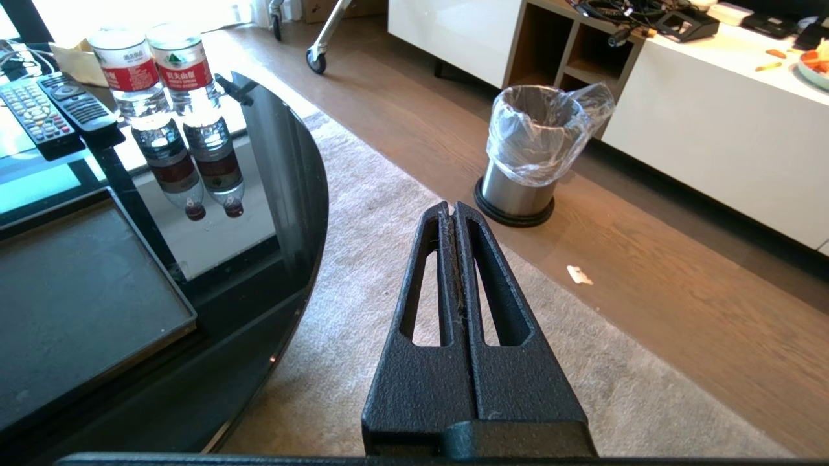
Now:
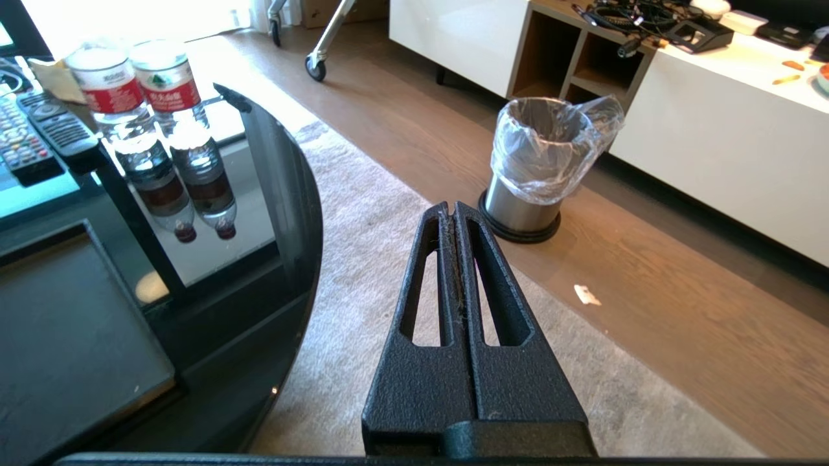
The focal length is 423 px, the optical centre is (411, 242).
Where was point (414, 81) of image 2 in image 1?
[412, 74]
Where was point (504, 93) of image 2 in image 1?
[500, 84]
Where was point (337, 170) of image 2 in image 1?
[337, 158]
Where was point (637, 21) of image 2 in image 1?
[627, 11]
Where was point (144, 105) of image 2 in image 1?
[159, 85]
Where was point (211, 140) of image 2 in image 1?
[221, 119]
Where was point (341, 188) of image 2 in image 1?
[342, 175]
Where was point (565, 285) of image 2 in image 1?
[559, 265]
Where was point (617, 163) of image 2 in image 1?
[609, 151]
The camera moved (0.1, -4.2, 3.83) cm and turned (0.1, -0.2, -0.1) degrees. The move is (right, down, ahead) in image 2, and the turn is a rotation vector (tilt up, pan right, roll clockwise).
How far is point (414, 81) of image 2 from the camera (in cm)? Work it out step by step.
Match in image 1: (412, 74)
Lens distortion: small
With the camera's turn undone = (412, 74) rotated by (-0.1, 0.2, 0.1) degrees = (414, 75)
Parallax in y = 75 - 81 = -6 px, too small to triangulate
Depth by eye ≈ 167.1 cm
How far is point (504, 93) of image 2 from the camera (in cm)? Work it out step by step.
Match in image 1: (500, 84)
Lens distortion: small
With the camera's turn undone = (500, 84) rotated by (-0.1, 0.2, 0.1) degrees = (502, 85)
Parallax in y = 85 - 93 = -8 px, too small to triangulate
Depth by eye ≈ 139.8 cm
